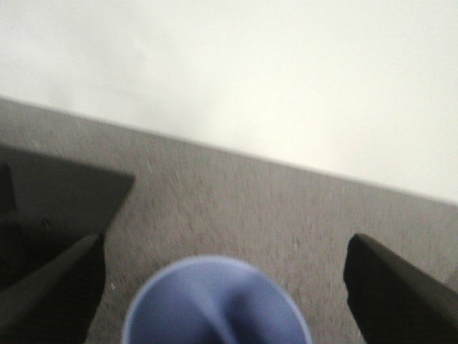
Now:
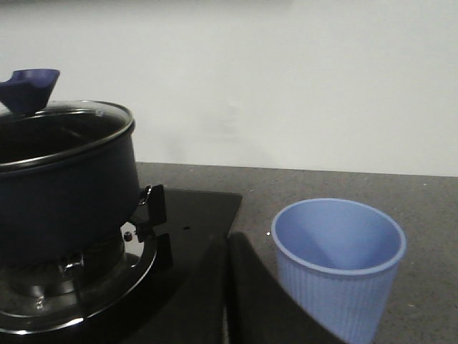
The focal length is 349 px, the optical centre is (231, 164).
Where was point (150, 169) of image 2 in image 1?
[22, 114]
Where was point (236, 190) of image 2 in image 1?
[130, 167]
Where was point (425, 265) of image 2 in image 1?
[327, 304]
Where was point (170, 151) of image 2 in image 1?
[54, 94]
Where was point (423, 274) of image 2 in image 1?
[322, 318]
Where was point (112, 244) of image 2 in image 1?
out of view
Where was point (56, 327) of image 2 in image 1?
out of view
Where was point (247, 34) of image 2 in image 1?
out of view
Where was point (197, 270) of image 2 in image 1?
on the gripper
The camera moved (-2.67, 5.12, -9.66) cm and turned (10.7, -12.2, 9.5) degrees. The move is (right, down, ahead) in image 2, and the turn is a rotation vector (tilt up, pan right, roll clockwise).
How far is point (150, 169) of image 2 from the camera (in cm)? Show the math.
Same point in image 1: (22, 114)
Lens distortion: small
With the camera's turn undone = (22, 114) rotated by (-10.7, 12.2, -9.5) degrees = (113, 207)
Parallax in y = 207 - 169 = 38 px
Pixels from centre = 207 - 164 = 43 px
Depth = (focal length * move down - pixels from centre * move ahead) / parallax = (349 * 5.12 - 43 * (-9.66)) / 38 = (1786.88 - (-415.38)) / 38 = 2202.26 / 38 = 58.0 cm
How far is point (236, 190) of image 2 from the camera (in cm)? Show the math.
Same point in image 1: (130, 167)
Lens distortion: small
With the camera's turn undone = (130, 167) rotated by (-10.7, 12.2, -9.5) degrees = (213, 242)
Parallax in y = 242 - 190 = 52 px
Pixels from centre = 242 - 164 = 78 px
Depth = (focal length * move down - pixels from centre * move ahead) / parallax = (349 * 5.12 - 78 * (-9.66)) / 52 = (1786.88 - (-753.48)) / 52 = 2540.36 / 52 = 48.9 cm
